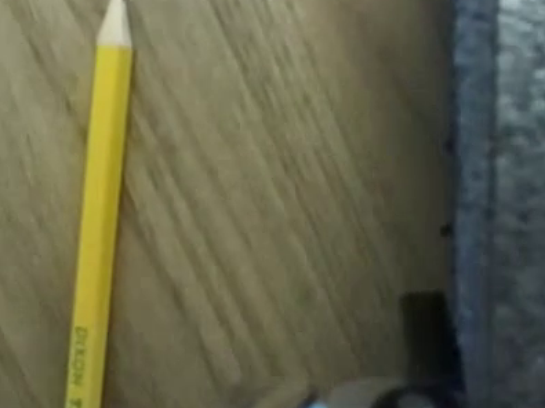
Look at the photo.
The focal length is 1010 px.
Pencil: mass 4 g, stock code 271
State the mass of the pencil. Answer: 4 g
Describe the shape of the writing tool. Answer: It is long, thin and straight, tapering to a point at one end.
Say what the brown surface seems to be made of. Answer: Wood or a wood-look material
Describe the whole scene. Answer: A yellow pencil lies on a brown wood-grain surface, with its sharpened end toward the top of the photo. A mottled blue-grey object runs along the right edge, and some blurry dark and pale shapes sit along the bottom.
From where this photo was taken, how far away is point (360, 324)? Give it in centimeters. Answer: 20.9 cm.
i need the depth for the yellow pencil seen at (95, 268)
Give it in centimeters. Answer: 21.5 cm.
